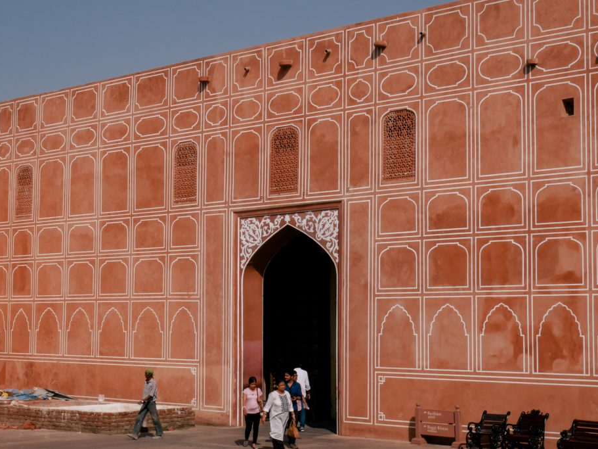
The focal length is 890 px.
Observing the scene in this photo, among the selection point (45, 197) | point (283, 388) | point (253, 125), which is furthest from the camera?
point (45, 197)

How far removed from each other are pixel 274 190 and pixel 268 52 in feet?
8.47

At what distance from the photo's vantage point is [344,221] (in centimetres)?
1499

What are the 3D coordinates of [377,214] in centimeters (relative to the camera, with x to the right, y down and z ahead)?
(128, -16, 1464)

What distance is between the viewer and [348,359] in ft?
48.3

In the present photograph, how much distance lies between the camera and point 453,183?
45.6 ft

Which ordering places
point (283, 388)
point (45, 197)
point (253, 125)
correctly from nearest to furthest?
point (283, 388), point (253, 125), point (45, 197)

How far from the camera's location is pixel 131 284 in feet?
58.3

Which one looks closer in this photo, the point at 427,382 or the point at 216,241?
the point at 427,382

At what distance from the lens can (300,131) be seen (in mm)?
15735

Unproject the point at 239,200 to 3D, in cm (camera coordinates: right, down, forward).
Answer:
(-109, -45, 1640)

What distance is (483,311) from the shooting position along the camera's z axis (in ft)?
43.9

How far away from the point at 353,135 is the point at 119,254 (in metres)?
5.85

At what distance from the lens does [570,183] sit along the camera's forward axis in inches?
505

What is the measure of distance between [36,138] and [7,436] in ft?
25.1

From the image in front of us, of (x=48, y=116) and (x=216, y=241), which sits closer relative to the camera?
(x=216, y=241)

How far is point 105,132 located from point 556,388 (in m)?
10.7

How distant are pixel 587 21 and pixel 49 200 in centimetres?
1192

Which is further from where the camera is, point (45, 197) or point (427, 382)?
point (45, 197)

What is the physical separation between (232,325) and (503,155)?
5.85m

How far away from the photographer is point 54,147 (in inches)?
771

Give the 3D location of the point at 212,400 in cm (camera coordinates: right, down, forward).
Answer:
(-158, 322, 1632)

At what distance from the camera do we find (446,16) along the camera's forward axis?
1425cm
